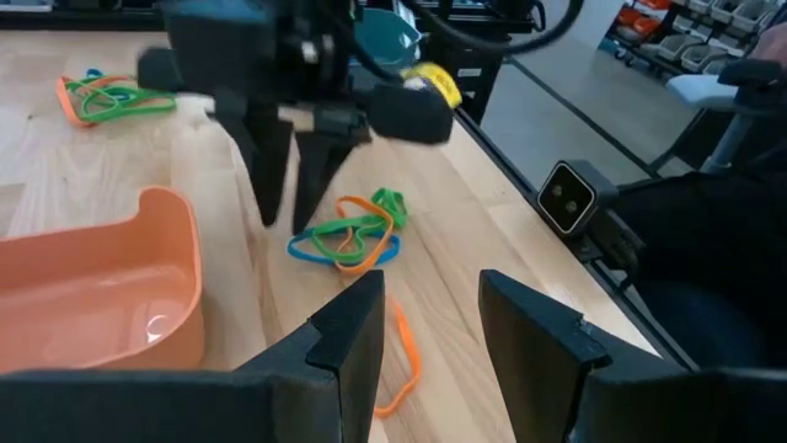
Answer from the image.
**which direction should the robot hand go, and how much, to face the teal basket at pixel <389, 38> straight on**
Left 0.8 inches / up 4.1 inches

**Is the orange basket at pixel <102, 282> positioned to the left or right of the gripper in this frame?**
Left

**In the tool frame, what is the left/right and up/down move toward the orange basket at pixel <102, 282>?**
Left 7.1 inches / down 2.1 inches

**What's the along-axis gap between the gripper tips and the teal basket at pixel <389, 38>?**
17.2 inches

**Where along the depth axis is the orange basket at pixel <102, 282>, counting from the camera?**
9.0 inches

